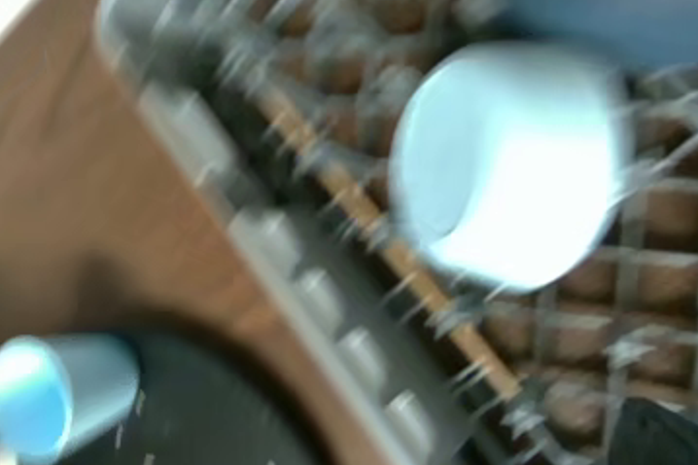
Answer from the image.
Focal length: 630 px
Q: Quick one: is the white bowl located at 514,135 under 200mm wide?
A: Yep.
